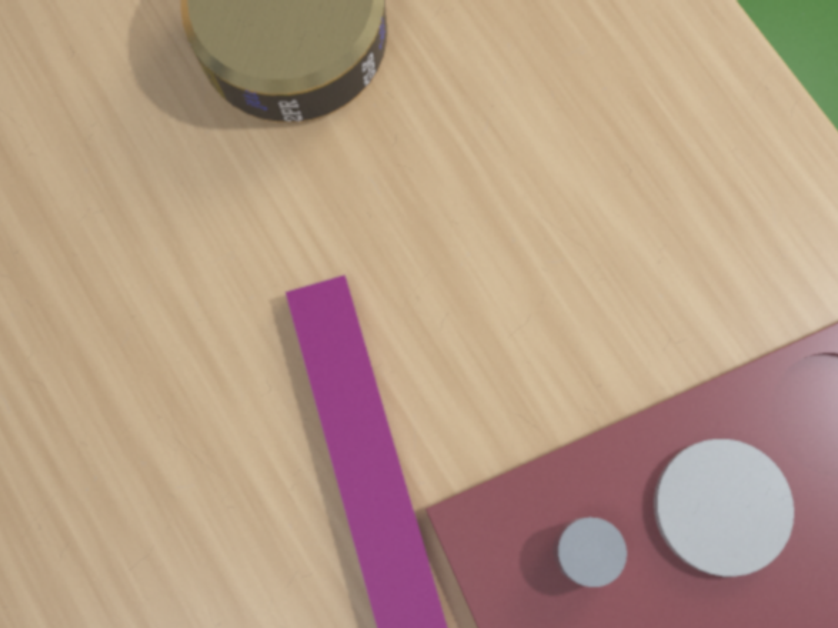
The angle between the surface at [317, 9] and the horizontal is 0 degrees.
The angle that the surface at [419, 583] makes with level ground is 0 degrees.
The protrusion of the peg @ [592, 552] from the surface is 1.6 cm.
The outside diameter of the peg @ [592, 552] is 2.5 cm.
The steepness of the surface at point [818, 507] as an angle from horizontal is 0 degrees.
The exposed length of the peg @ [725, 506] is 0.6 cm.
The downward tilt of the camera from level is 76 degrees.
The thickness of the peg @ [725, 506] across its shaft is 5.1 cm.
